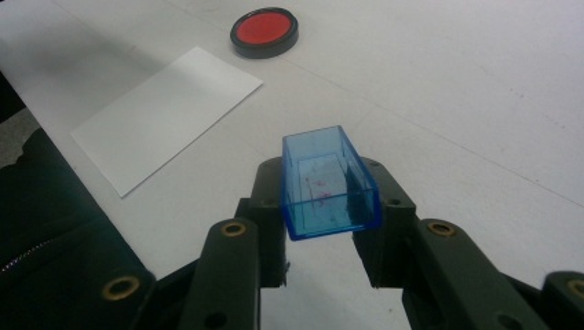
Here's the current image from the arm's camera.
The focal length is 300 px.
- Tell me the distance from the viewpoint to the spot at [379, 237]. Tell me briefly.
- The estimated depth of the spot at [379, 237] from the camera is 3.0 in.
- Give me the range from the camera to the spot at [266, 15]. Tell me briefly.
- The estimated depth of the spot at [266, 15] from the camera is 12.2 in.
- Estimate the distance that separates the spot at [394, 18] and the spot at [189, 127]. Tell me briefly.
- The spot at [394, 18] and the spot at [189, 127] sit about 9.0 in from each other.
